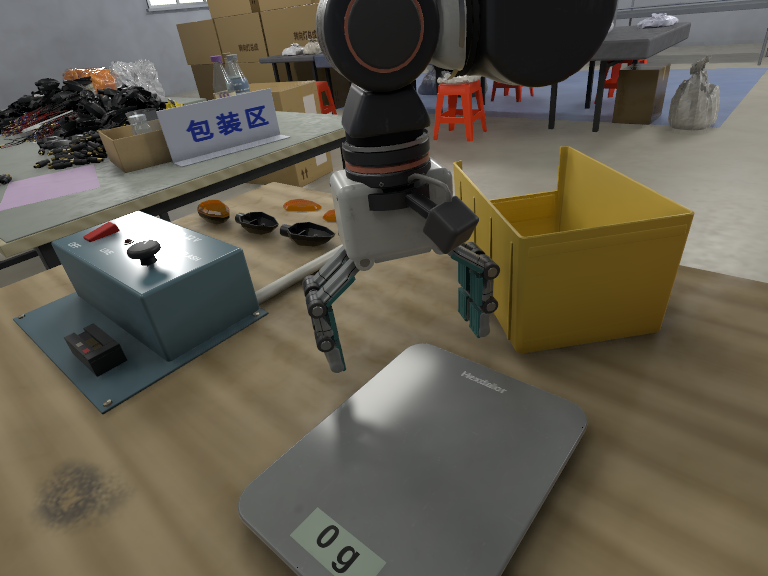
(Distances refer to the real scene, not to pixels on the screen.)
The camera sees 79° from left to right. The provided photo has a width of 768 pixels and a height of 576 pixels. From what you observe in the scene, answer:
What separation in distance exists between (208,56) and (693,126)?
22.156 ft

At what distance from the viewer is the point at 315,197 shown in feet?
2.95

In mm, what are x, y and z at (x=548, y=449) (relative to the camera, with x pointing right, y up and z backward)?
(116, -114, -329)

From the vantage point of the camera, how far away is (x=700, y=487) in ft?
1.02

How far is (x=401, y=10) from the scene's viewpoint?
26.6 cm

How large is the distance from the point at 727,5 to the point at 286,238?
7205 millimetres

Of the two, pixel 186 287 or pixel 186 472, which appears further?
pixel 186 287

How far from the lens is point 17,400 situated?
1.530ft

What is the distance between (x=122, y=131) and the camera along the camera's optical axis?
135.6 centimetres

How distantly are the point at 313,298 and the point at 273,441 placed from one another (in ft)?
0.41

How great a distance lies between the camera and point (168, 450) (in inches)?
15.33

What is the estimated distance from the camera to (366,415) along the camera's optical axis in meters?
0.38

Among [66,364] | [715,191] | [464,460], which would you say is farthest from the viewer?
[715,191]

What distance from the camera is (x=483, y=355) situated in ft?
1.48

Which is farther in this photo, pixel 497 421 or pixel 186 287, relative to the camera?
pixel 186 287

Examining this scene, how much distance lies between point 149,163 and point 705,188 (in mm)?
2797

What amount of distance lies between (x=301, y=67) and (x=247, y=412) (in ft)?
21.31

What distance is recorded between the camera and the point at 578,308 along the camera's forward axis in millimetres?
423

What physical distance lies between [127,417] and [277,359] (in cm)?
14.3

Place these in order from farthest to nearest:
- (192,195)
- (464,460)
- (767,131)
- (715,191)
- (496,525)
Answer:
1. (767,131)
2. (715,191)
3. (192,195)
4. (464,460)
5. (496,525)

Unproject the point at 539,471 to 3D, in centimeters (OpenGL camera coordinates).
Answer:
(10.5, -12.4, -31.5)

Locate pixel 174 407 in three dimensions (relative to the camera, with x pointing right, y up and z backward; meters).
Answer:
(-0.195, -0.111, -0.434)
